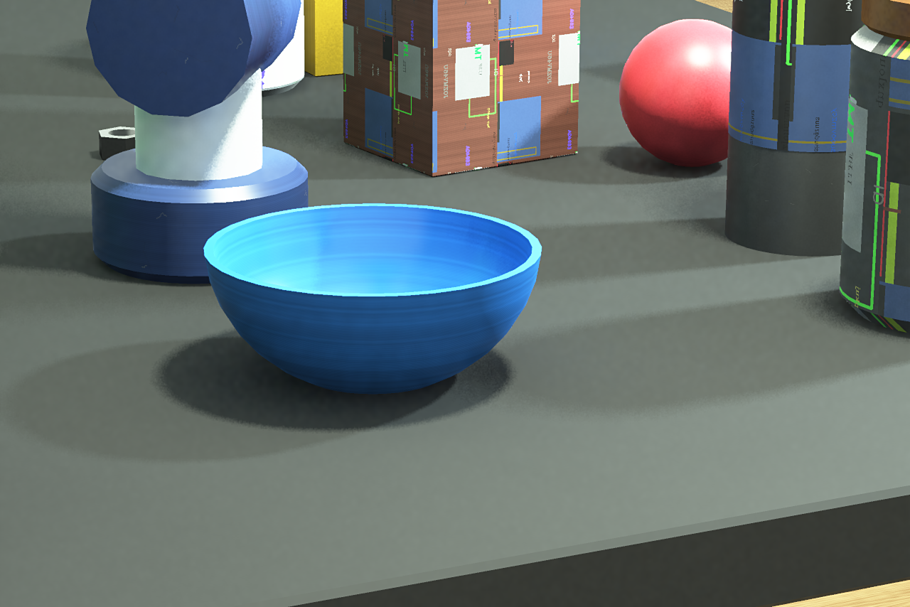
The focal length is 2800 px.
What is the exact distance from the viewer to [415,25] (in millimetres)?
1142

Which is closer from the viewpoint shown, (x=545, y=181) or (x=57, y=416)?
(x=57, y=416)

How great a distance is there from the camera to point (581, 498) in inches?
31.55

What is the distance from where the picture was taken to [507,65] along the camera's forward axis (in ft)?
3.796

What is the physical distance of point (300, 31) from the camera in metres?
1.300

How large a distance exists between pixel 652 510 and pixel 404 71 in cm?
40.1

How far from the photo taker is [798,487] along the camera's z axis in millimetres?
811

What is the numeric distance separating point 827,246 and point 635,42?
0.392 m

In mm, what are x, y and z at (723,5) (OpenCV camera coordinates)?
(523, -582, 5453)

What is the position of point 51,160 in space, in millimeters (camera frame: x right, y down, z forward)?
(-170, -60, 1175)

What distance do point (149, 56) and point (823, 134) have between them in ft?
0.815

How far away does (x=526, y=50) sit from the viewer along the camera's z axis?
1161 mm

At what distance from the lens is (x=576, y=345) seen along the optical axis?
0.937 metres

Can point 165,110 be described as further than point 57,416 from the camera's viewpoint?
Yes

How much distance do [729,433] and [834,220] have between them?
0.205 m

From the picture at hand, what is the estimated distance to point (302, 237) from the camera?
3.091ft

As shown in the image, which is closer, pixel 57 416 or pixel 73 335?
pixel 57 416
